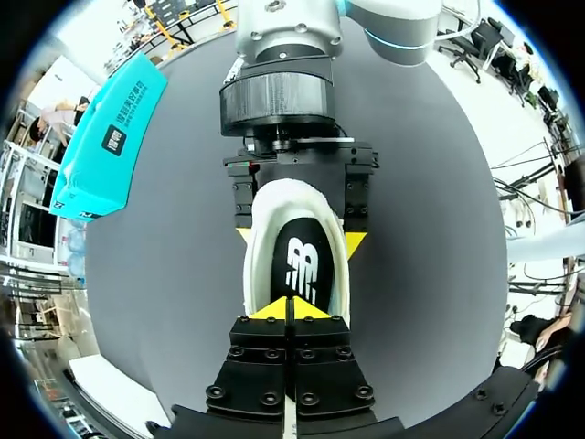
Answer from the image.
Input: Relative to the camera, is the black insole near column 302, row 261 nearer than the surface at column 214, row 77?
Output: Yep
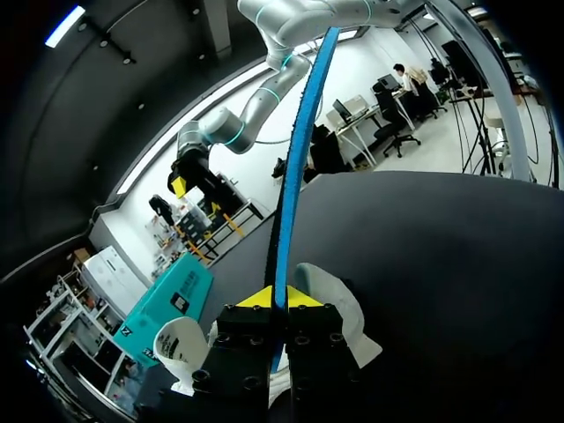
Input: Relative to the camera, is the shoe near column 339, row 294 nearer than the surface at column 258, row 186?
Output: Yep
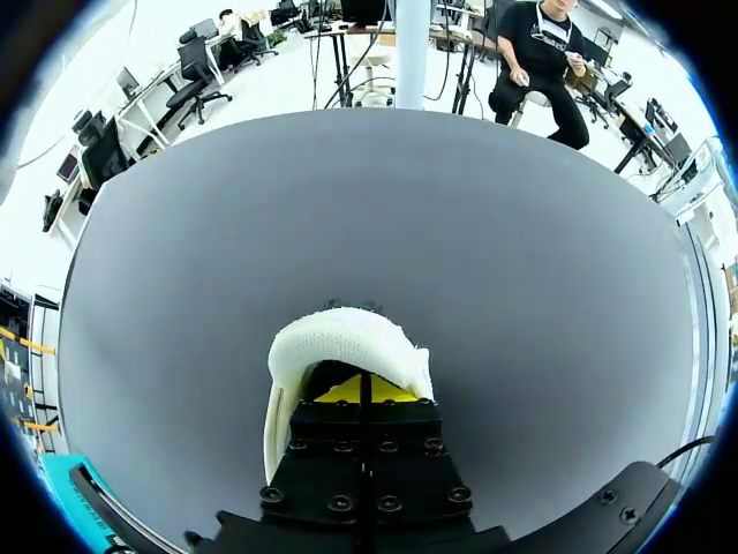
Input: Relative to the camera, is the surface at column 529, row 173 nearer than the surface at column 492, row 319?
Output: Nope
